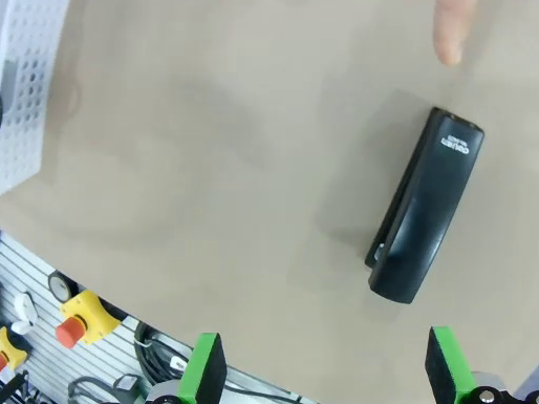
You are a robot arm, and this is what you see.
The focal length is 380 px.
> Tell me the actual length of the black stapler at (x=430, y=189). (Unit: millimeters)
Best guess, 114 millimeters.
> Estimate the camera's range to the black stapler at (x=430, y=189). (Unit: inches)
Approximately 8.2 inches.
